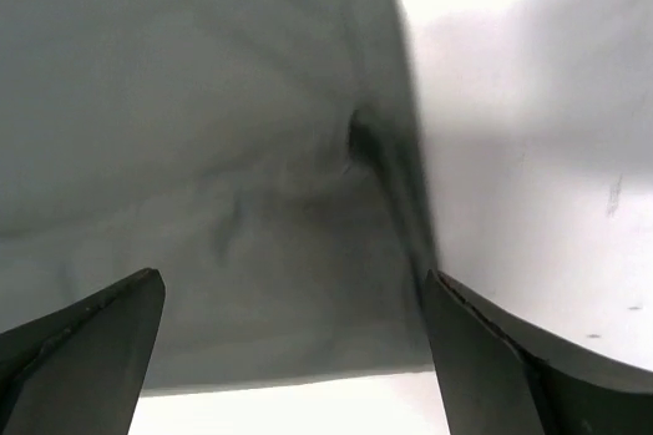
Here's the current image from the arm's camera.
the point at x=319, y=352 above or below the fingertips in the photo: below
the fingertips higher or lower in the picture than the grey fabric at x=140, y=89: lower
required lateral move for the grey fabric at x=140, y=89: left
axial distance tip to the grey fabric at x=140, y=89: 10.4 cm
